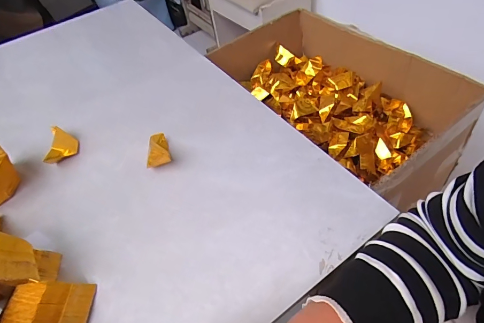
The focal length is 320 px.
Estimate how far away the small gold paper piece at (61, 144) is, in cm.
44.8
